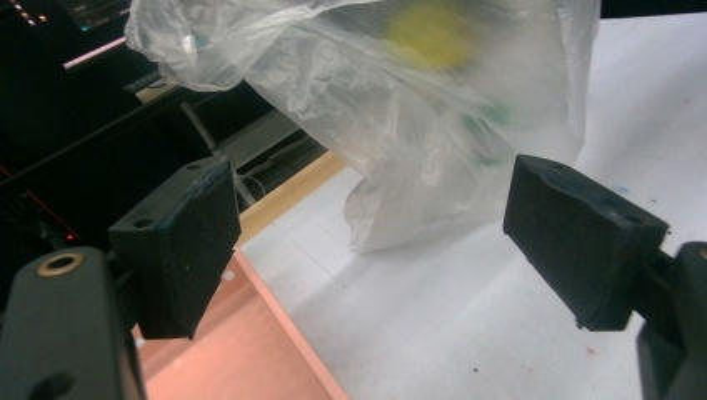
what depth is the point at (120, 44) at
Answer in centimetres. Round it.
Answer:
127
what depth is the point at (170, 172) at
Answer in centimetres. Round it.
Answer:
160
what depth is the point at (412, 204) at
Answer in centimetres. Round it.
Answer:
27
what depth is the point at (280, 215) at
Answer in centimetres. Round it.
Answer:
45
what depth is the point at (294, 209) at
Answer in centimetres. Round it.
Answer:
42
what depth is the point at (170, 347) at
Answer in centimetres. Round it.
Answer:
31
